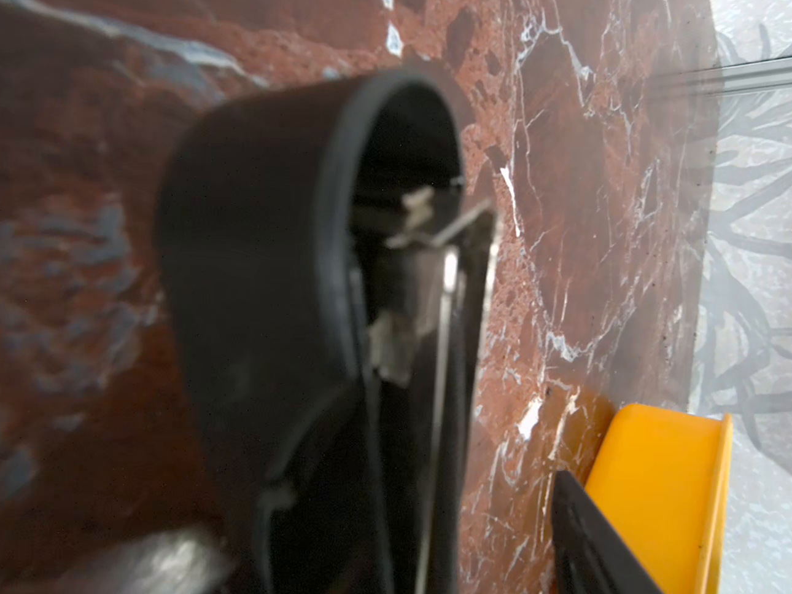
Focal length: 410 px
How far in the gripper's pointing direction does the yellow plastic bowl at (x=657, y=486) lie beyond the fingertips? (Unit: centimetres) 8.5 centimetres
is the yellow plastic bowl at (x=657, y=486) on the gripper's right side Yes
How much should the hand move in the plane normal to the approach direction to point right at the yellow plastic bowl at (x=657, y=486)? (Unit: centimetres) Right 11.6 centimetres and down 11.4 centimetres
